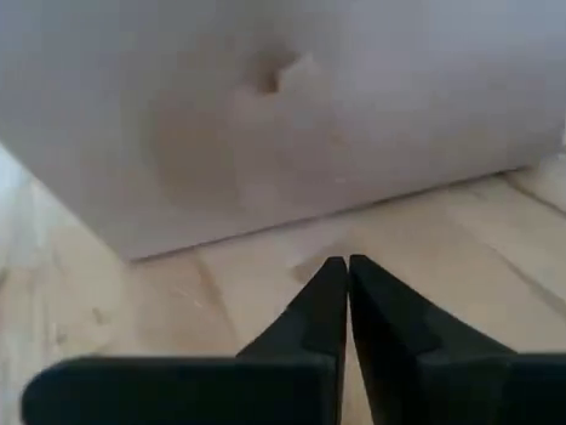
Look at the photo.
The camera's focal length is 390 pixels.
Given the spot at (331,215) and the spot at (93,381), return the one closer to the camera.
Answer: Going with the spot at (93,381).
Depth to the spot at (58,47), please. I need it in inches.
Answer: It's about 6 in away.
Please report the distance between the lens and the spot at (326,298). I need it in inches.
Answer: Close to 3 in.
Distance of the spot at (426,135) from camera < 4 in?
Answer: No.
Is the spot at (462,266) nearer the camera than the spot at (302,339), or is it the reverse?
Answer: The spot at (302,339).
